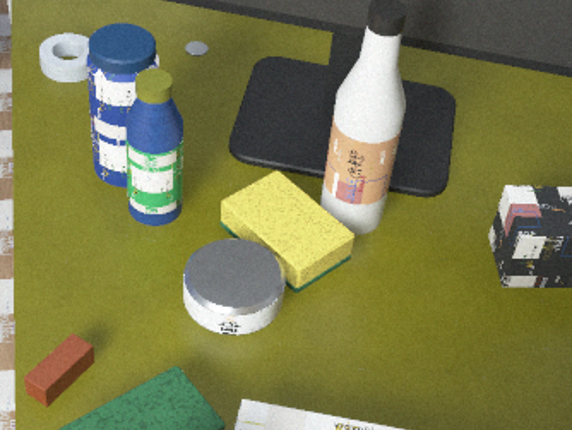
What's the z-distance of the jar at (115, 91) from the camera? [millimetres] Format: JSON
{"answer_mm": 888}
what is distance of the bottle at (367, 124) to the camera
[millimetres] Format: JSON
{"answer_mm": 862}
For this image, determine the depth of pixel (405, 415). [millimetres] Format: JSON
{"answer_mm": 824}
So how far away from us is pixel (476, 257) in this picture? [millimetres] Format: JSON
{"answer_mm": 952}
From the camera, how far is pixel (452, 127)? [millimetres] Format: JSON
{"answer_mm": 1066}
